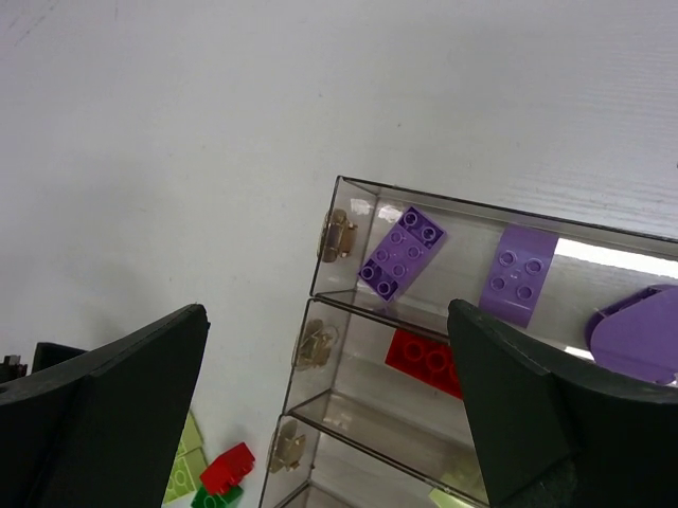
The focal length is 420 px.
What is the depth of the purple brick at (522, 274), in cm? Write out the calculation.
Real size ≈ 3.1 cm
Edges: (492, 264), (543, 282)
Apparent size = √((543 - 492)² + (282 - 264)²) = 54 px
Depth = focal length · real size / apparent size = 420 · 3.1 / 54 = 24.1 cm
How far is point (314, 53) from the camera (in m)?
0.346
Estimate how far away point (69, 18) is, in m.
0.499
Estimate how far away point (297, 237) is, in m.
0.348
